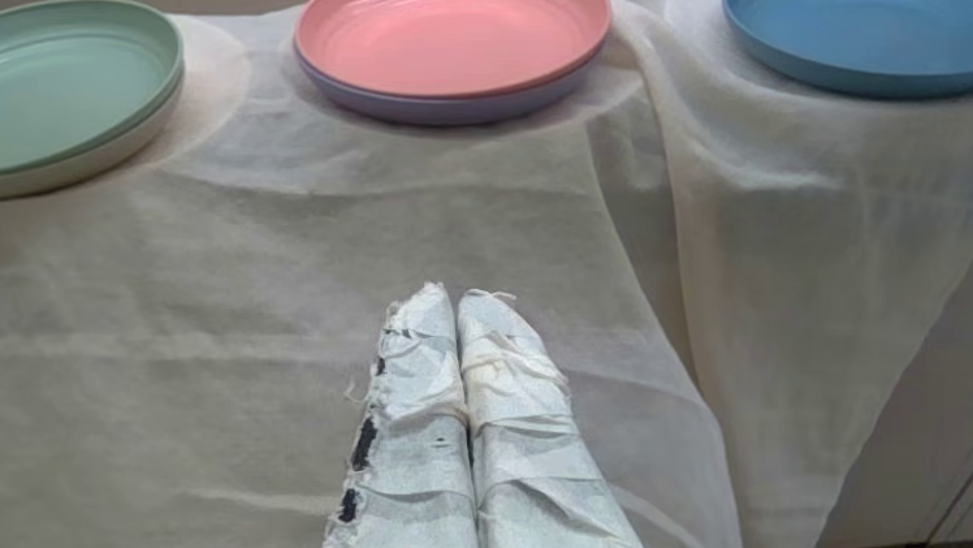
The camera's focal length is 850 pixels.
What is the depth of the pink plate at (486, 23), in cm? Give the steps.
Physical span ≈ 19.7 cm
Endpoints: (298, 23), (609, 23)
Span in the image = 609 - 298 = 311 px
Distance from the camera = focal length · physical span / span in the image = 850 · 19.7 / 311 = 53.8 cm
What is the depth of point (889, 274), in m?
0.52
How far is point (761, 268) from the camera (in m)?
0.51
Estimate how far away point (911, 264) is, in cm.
52.0
